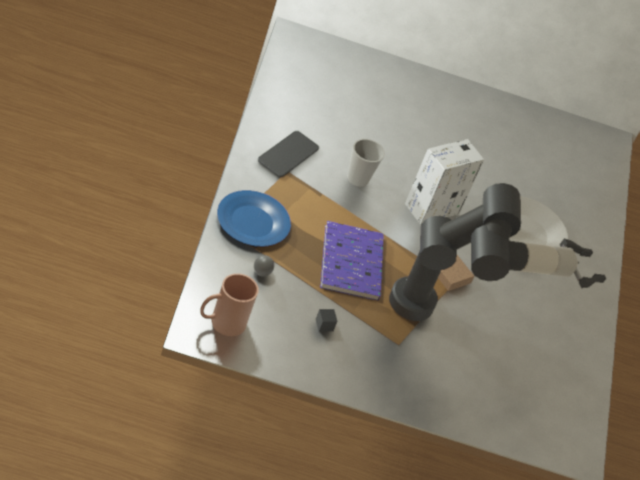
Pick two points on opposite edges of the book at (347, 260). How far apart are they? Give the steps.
Actual size ≈ 12.4 cm
Opposite edges: (323, 258), (381, 263)
Apparent size = √((381 − 323)² + (263 − 258)²) = 58 px
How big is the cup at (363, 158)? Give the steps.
Actual size ≈ 10.1 cm
Opposite edges: (350, 181), (374, 141)
Apparent size = √((374 − 350)² + (181 − 141)²) = 47 px
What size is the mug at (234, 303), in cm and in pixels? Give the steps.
Actual size ≈ 11.8 cm
Opposite edges: (214, 326), (254, 282)
Apparent size = √((254 − 214)² + (326 − 282)²) = 59 px
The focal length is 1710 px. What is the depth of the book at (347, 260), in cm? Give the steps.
Distance from the camera = focal length × actual size / apparent size = 1710 × 12.4 / 58 = 365.6 cm
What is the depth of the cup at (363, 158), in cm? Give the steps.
Distance from the camera = focal length × actual size / apparent size = 1710 × 10.1 / 47 = 367.5 cm
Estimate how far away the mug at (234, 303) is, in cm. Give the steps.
Distance from the camera = focal length × actual size / apparent size = 1710 × 11.8 / 59 = 342.0 cm
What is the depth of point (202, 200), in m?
4.75
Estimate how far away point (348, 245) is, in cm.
354.8
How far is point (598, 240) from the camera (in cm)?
378.1
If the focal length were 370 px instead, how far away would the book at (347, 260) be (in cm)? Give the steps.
Distance from the camera = focal length × actual size / apparent size = 370 × 12.4 / 58 = 79.1 cm
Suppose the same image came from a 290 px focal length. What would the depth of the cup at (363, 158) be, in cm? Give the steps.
Distance from the camera = focal length × actual size / apparent size = 290 × 10.1 / 47 = 62.3 cm
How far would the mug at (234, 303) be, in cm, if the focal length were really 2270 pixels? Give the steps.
Distance from the camera = focal length × actual size / apparent size = 2270 × 11.8 / 59 = 454.0 cm
